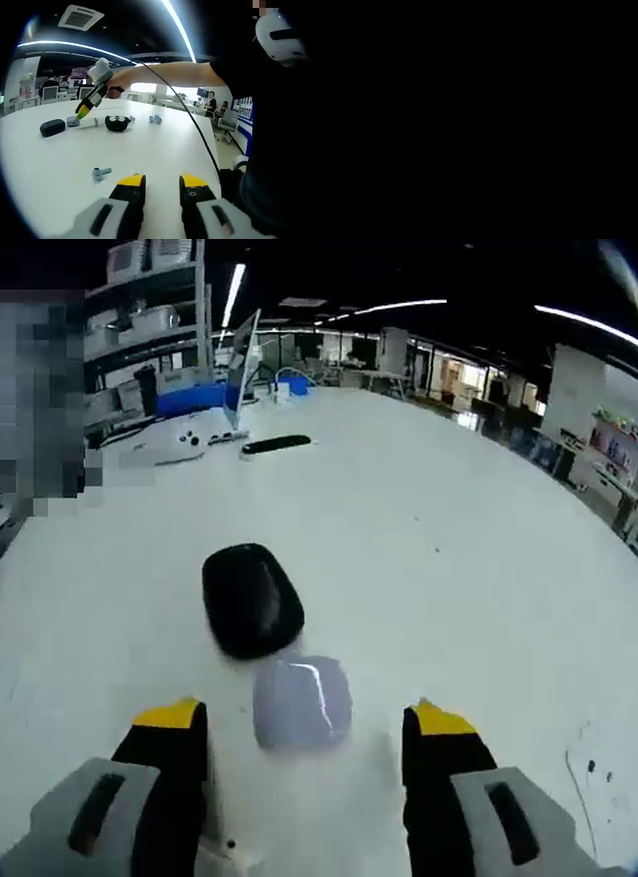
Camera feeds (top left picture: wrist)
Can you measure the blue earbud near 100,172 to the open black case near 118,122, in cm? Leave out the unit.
17.5
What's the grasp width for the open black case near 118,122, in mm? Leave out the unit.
44
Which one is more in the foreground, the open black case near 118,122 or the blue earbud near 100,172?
blue earbud
